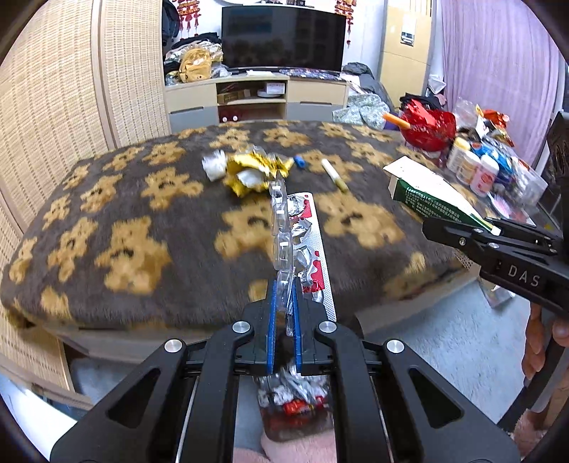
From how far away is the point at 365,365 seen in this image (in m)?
0.055

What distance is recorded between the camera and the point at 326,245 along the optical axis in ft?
0.846

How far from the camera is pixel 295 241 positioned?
128 millimetres

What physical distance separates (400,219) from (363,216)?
6.3 cm

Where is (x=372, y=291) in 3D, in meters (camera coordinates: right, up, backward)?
(0.107, -0.076, -0.248)

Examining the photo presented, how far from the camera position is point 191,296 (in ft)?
0.660

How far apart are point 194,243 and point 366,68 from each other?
7.084ft

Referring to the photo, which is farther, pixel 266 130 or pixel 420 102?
pixel 420 102

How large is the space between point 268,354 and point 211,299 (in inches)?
6.14

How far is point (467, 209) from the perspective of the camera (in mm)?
123

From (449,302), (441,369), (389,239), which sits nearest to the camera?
(389,239)

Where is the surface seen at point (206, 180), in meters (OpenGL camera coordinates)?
(-0.133, 0.083, -0.349)

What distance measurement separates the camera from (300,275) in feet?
0.383

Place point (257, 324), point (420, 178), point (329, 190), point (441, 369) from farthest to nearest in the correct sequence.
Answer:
point (441, 369)
point (329, 190)
point (420, 178)
point (257, 324)

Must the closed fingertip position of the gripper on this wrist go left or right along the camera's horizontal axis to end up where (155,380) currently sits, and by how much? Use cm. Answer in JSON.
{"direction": "left", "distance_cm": 4.1}

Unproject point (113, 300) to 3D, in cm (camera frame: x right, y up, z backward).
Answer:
(-19.4, -8.0, -18.1)

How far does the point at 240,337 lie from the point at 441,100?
2373 millimetres

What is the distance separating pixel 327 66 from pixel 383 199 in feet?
6.163

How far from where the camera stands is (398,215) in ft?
1.000

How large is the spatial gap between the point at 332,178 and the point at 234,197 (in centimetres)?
16.8

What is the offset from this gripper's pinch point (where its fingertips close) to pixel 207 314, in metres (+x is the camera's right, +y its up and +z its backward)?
(-0.078, -0.050, -0.067)

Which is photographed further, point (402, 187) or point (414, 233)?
point (414, 233)

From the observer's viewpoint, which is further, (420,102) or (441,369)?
(420,102)

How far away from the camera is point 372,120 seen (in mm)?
1401

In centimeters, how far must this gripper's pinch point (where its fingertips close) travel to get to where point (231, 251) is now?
13.0

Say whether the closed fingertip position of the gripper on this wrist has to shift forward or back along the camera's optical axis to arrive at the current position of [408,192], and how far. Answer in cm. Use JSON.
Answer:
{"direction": "forward", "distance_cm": 2.4}

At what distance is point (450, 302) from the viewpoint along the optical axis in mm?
606
